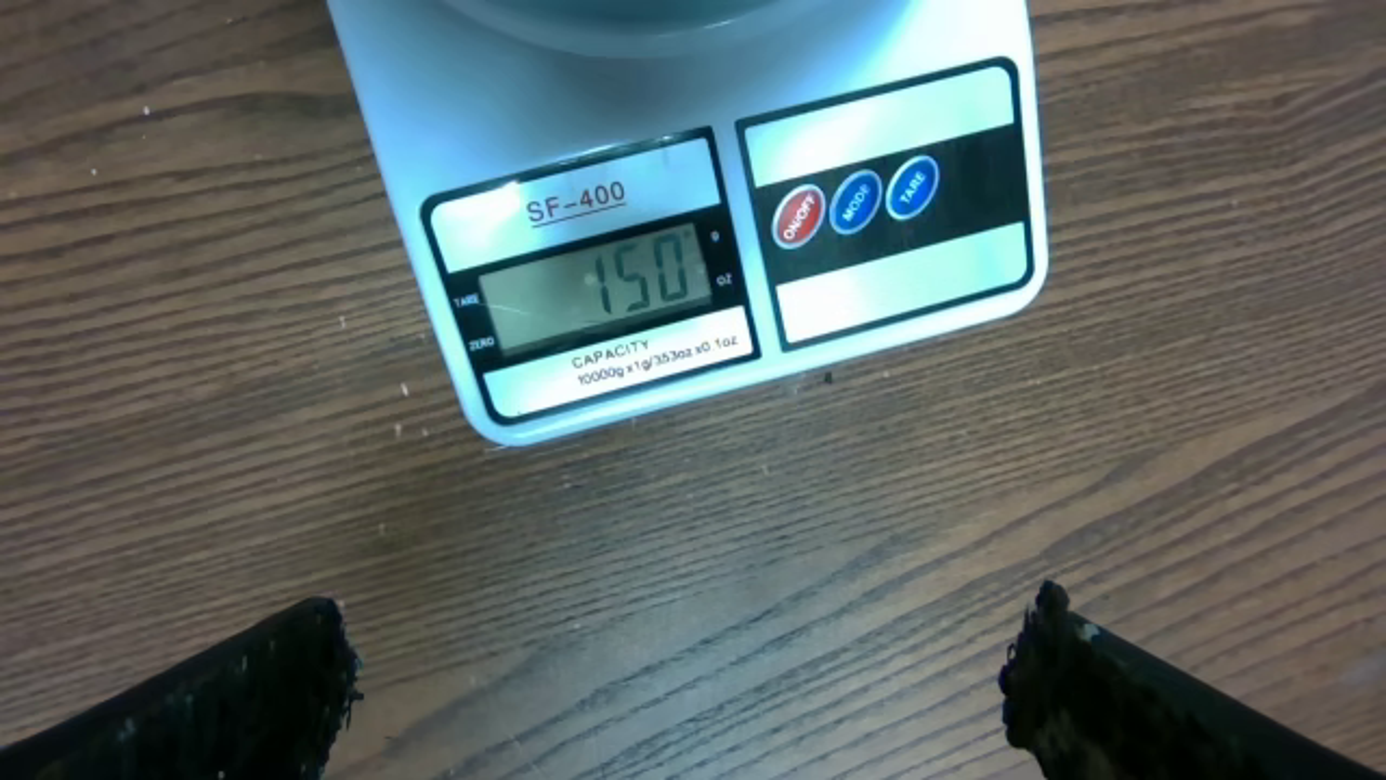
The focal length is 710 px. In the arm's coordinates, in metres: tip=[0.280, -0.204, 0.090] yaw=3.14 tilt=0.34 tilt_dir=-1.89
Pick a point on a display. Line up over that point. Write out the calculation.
Display: at (618, 282)
Going straight down, the gripper lands at: (653, 468)
Error right in the picture ≈ -0.009 m
Error up in the picture ≈ 0.050 m
Picture right, in the arm's axes = (cos(yaw), sin(yaw)) = (cos(3.14), sin(3.14)) = (-1.000, 0.002)
Picture up, in the arm's axes = (-sin(yaw), cos(yaw)) = (-0.002, -1.000)
Move = error right * picture right + error up * picture up = -0.009 * (-1.000, 0.002) + 0.050 * (-0.002, -1.000) = (0.009, -0.050) m
Target = tip + move = (0.280, -0.204) + (0.009, -0.050) = (0.289, -0.254) m
Length of the move = sqrt(0.009^2 + (-0.050)^2) = 0.051 m
Lined up before moving (within 0.02 m)? 0.051 >= 0.02, so no
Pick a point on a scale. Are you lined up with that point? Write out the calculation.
Scale: at (715, 185)
Going straight down, the gripper lands at: (653, 468)
Error right in the picture ≈ 0.013 m
Error up in the picture ≈ 0.072 m
Picture right, in the arm's axes = (cos(yaw), sin(yaw)) = (cos(3.14), sin(3.14)) = (-1.000, 0.002)
Picture up, in the arm's axes = (-sin(yaw), cos(yaw)) = (-0.002, -1.000)
Move = error right * picture right + error up * picture up = 0.013 * (-1.000, 0.002) + 0.072 * (-0.002, -1.000) = (-0.013, -0.072) m
Target = tip + move = (0.280, -0.204) + (-0.013, -0.072) = (0.267, -0.276) m
Length of the move = sqrt((-0.013)^2 + (-0.072)^2) = 0.073 m
Lined up (within 0.02 m)? 0.073 >= 0.02, so no
